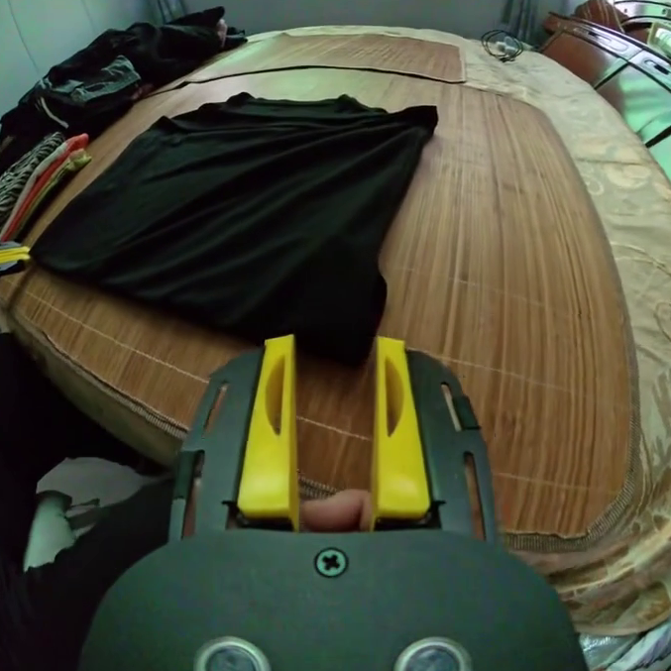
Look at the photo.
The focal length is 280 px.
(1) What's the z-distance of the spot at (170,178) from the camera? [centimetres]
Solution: 34.5cm
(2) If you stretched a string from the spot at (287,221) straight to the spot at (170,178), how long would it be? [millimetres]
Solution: 253mm
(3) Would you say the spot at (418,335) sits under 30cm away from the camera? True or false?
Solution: True
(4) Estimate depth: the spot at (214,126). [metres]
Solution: 0.414m
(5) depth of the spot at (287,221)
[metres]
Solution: 0.268m
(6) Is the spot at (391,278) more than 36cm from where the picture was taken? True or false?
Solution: False
